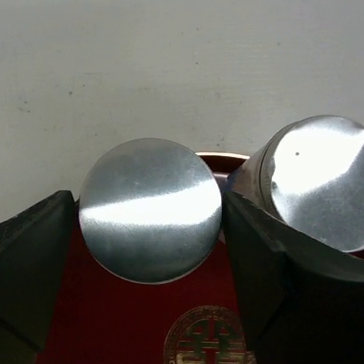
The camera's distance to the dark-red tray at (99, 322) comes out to 0.27 m.
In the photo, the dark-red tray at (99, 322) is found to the left of the gripper.
